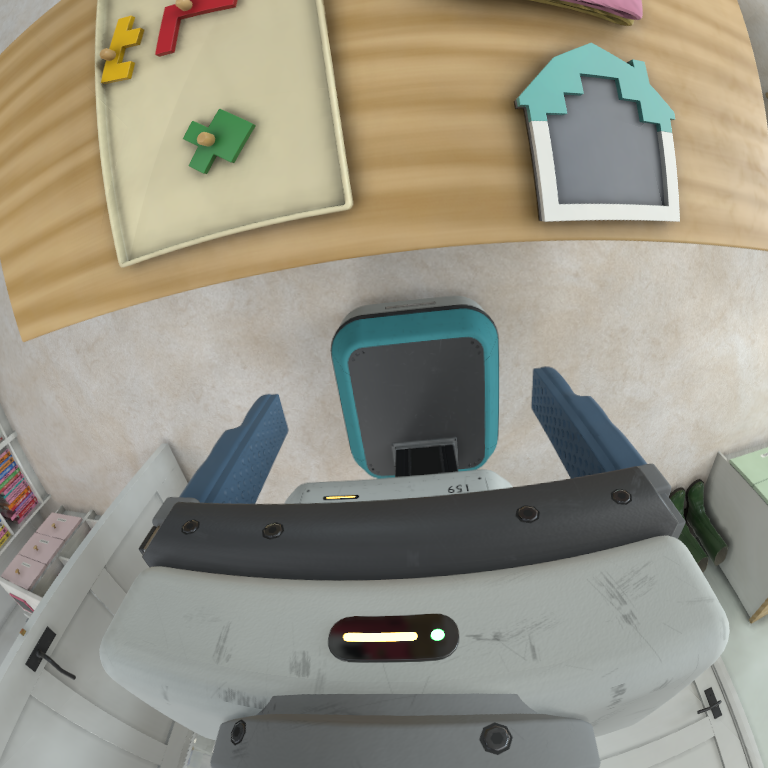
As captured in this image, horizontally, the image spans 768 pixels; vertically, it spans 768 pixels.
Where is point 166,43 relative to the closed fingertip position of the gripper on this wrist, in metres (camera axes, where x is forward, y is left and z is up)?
(0.069, 0.235, 0.360)

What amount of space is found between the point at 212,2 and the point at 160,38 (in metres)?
0.067

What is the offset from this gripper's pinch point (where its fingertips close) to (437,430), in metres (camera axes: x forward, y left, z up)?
(0.857, -0.136, -0.119)

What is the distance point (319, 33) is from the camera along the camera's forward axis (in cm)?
24.5

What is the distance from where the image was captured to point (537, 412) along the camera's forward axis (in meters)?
0.152

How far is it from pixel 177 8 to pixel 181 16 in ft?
0.048

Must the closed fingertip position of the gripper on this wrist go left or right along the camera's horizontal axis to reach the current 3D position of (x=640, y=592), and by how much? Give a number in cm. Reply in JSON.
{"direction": "right", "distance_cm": 3.1}

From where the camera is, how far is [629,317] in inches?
43.93

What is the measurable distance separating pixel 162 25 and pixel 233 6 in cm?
8.3

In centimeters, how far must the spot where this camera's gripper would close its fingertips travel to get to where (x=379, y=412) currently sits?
84.4

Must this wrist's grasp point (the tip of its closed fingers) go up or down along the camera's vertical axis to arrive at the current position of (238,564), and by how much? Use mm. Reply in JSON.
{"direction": "down", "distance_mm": 27}

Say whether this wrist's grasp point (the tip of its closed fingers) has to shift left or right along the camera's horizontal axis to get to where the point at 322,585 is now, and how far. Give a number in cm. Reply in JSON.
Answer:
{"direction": "left", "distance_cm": 2.0}

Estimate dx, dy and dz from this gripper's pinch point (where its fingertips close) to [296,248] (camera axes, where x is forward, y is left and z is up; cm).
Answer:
(18.2, 9.4, 13.8)

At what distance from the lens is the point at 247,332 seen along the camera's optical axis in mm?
1208

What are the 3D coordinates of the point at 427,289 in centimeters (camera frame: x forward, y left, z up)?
(112.5, -13.2, 28.7)

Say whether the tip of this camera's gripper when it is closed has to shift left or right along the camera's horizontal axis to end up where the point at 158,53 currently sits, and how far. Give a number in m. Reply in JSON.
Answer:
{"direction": "left", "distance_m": 0.244}

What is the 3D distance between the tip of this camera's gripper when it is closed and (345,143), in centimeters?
27.0

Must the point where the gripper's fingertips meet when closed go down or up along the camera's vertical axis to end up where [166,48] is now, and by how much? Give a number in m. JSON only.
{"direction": "up", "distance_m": 0.354}

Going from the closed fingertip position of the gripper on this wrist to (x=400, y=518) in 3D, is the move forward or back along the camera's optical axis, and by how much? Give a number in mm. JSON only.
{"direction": "back", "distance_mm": 93}

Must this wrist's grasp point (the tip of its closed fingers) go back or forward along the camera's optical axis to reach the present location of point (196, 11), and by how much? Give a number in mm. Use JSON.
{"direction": "forward", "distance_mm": 54}
